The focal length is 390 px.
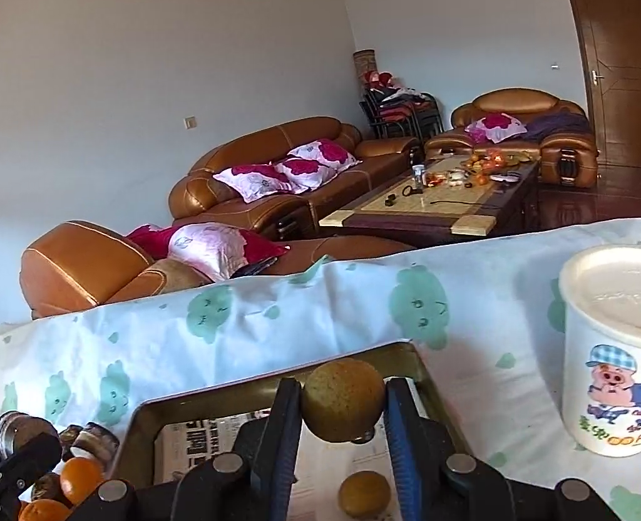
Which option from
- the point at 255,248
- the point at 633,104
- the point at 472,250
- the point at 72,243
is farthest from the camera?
the point at 633,104

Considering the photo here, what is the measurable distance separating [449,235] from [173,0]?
2.850 m

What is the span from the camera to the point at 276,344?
0.290m

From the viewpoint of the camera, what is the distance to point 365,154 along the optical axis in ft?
11.254

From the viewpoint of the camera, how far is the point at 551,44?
299.1cm

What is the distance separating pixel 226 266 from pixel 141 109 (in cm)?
180.2

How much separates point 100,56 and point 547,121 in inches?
142.54

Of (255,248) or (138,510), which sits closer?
(138,510)

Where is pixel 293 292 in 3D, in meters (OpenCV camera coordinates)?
(-0.022, 0.026, 0.314)

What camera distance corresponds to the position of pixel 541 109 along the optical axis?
3042mm

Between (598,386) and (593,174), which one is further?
(593,174)

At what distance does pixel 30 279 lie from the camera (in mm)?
1355

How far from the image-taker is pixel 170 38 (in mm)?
2498

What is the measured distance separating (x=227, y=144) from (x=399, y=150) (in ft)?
5.002

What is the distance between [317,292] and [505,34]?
167.81 inches

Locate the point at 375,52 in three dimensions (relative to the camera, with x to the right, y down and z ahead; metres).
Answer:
(0.630, -2.516, 4.112)

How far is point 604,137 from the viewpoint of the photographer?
10.195ft

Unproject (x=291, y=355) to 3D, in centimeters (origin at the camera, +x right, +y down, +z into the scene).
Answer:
(-2.2, 7.2, 28.5)

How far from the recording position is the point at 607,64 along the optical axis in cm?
275.3

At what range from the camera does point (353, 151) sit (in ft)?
11.576

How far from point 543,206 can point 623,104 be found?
6.490ft

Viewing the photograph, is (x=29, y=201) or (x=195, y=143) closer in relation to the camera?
(x=29, y=201)

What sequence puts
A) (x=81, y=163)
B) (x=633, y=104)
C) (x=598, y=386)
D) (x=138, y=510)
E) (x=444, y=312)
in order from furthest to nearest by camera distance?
(x=633, y=104)
(x=81, y=163)
(x=444, y=312)
(x=598, y=386)
(x=138, y=510)
